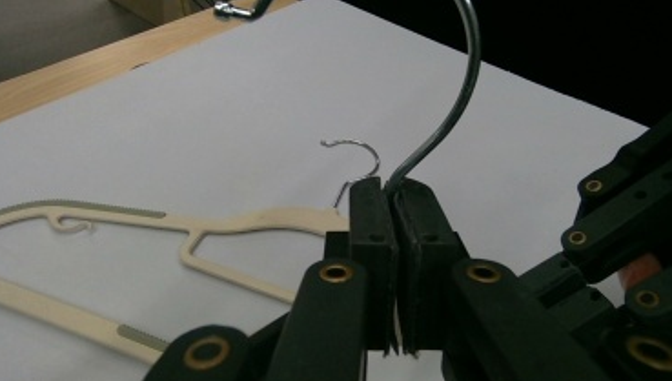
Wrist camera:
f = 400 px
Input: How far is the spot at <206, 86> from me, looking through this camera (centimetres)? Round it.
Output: 37 cm.
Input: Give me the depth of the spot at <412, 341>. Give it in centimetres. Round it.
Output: 9 cm.
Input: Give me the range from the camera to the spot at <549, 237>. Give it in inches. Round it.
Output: 11 in.
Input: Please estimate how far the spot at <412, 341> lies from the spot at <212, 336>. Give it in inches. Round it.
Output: 2 in.
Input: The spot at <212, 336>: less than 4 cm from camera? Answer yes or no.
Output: No.
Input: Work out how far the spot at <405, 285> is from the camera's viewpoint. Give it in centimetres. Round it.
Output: 9 cm.
